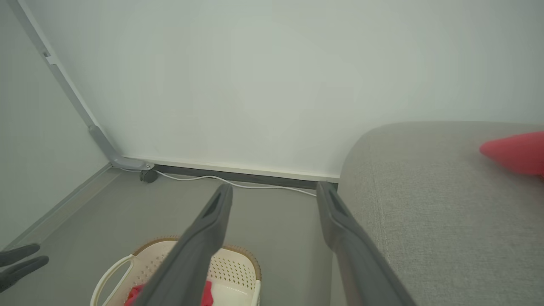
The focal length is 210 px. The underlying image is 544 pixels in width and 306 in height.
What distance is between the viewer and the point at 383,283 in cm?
5.9

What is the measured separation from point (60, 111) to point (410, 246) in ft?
3.535

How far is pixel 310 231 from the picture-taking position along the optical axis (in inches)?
25.15

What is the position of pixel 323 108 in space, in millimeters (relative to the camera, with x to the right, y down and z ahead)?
(142, -168, 575)

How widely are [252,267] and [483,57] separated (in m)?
0.642

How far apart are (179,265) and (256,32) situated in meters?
0.560

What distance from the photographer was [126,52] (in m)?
0.618

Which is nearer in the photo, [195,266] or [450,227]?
[195,266]

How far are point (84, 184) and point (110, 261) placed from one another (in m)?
0.402

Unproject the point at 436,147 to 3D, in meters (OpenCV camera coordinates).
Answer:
(0.243, -0.032, 0.302)

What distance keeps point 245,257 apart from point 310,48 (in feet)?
1.619

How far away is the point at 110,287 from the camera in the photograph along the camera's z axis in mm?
561

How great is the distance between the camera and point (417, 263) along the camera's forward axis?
19.0cm

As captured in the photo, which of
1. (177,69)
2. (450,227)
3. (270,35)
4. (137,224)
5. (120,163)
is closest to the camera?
(450,227)

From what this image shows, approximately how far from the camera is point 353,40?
17.89 inches

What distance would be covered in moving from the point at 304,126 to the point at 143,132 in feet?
2.111

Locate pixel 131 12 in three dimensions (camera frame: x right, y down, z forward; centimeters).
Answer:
(-37.4, -42.1, 53.7)

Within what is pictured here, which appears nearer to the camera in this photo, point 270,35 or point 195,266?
point 195,266

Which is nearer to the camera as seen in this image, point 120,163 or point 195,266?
point 195,266

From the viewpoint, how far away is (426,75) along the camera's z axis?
45.7 centimetres

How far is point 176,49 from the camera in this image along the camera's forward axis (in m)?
0.575

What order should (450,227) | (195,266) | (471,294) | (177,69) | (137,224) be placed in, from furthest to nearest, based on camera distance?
(137,224) > (177,69) > (450,227) > (471,294) > (195,266)

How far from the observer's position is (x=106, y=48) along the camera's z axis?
626 millimetres
